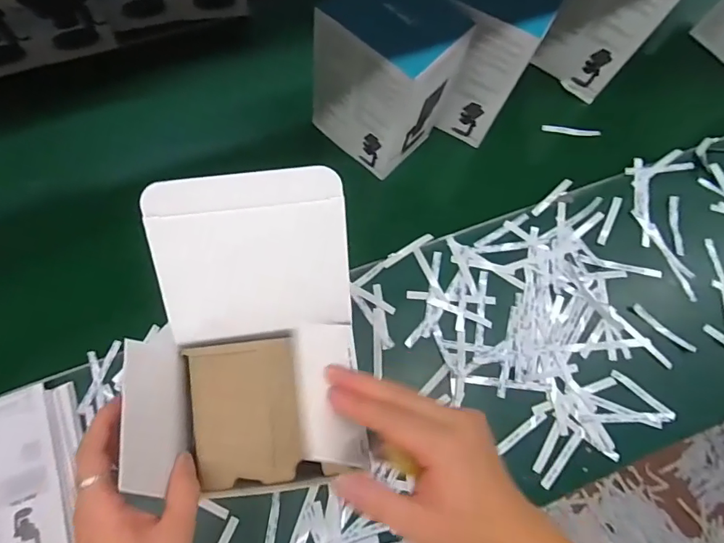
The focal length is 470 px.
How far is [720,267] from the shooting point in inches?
27.70

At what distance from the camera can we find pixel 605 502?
50.56 inches

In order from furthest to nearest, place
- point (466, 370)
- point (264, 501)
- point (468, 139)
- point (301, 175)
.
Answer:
point (468, 139), point (466, 370), point (264, 501), point (301, 175)

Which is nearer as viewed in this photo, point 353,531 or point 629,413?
point 353,531

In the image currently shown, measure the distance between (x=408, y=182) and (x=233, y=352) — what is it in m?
0.51

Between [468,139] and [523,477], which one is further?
[468,139]

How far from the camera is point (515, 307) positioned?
659 mm

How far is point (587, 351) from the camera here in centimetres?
65.3

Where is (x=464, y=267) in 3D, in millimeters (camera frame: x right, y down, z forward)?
(141, -9, 665)

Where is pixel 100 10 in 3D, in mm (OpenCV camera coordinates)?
(-406, -405, 661)

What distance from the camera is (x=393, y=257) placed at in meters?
0.66

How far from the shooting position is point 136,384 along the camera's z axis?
0.32m

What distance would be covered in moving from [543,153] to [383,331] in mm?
510

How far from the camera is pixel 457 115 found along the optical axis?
2.271 ft

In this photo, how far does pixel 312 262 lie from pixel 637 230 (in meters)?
0.56

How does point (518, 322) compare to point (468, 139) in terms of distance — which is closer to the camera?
point (518, 322)

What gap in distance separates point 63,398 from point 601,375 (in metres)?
0.68

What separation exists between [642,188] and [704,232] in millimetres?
101

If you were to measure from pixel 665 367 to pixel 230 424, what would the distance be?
0.57 metres

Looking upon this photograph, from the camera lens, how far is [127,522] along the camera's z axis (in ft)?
1.02

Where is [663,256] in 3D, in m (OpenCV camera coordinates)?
(0.427, -0.025, 0.701)

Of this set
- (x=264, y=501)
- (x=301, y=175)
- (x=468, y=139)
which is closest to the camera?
(x=301, y=175)

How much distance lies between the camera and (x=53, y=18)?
0.63 metres
